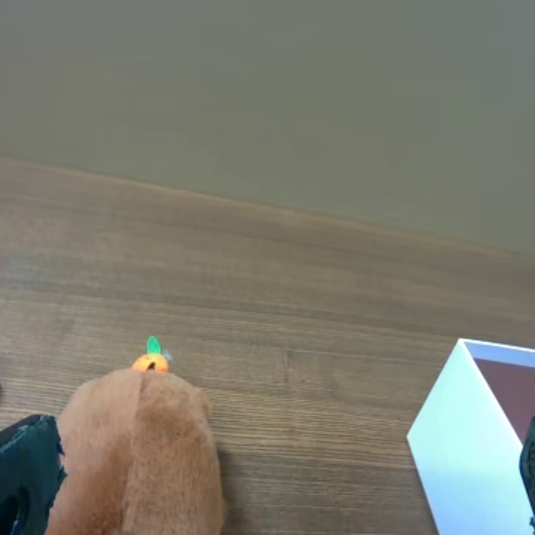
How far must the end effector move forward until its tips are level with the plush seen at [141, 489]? approximately 5.5 centimetres
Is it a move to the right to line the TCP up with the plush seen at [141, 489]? no
